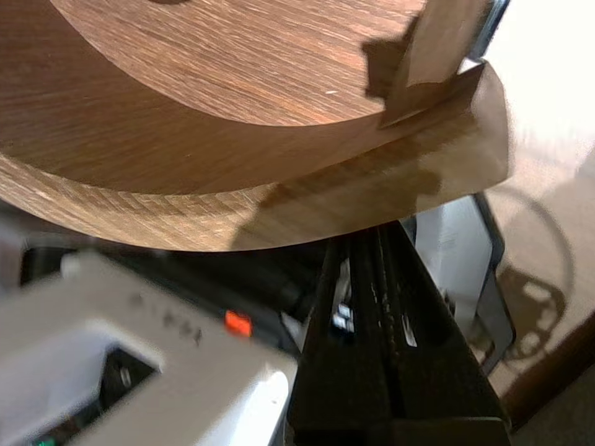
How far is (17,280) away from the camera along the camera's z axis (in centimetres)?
33.4

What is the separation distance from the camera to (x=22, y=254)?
1.067 ft

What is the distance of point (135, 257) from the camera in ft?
1.11

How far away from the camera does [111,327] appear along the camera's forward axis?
27.5 centimetres

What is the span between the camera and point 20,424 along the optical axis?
0.857 ft

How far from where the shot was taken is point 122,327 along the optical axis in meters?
0.28

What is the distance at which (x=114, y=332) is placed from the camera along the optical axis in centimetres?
27.5
